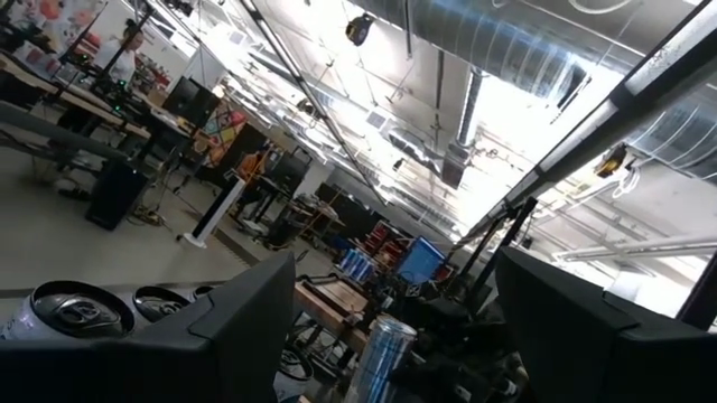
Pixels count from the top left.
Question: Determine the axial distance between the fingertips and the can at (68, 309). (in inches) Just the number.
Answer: 2.7

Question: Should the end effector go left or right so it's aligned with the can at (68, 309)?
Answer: left

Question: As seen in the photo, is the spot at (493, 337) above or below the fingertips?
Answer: below

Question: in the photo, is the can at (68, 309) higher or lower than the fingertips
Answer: lower

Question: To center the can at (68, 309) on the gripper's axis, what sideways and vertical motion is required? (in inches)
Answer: left by 6.8; down by 2.6

